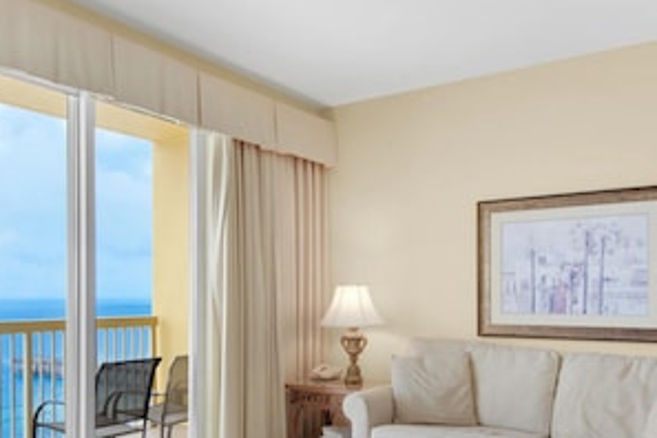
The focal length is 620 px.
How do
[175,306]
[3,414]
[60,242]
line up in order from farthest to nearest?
[175,306]
[3,414]
[60,242]

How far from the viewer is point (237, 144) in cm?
403

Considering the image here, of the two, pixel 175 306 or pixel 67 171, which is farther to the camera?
pixel 175 306

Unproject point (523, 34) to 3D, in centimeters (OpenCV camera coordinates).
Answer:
(104, -97, 360)

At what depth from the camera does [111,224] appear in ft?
11.7

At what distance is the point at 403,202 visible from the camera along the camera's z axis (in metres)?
4.45

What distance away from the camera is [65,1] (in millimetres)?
3074

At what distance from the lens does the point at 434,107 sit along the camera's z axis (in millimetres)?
4409

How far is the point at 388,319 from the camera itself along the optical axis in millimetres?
4388

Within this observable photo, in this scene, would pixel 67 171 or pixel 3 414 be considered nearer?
pixel 67 171

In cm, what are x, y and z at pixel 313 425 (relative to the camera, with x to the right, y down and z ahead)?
(-11, 147, 424)

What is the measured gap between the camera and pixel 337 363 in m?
4.57

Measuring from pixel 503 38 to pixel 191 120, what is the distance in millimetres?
1790

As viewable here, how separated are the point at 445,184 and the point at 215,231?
1.58m

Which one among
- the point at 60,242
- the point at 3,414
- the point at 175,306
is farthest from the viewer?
the point at 175,306

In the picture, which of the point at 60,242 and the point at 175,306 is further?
the point at 175,306

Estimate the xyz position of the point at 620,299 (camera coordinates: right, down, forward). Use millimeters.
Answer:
(1667, 479, 3602)

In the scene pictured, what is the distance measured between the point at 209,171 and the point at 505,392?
2245 millimetres

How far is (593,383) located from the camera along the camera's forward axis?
10.9ft

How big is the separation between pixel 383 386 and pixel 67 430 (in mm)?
2015

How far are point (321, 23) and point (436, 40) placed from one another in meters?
0.69

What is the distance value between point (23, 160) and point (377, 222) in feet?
7.70

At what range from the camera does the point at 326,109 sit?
4874 millimetres
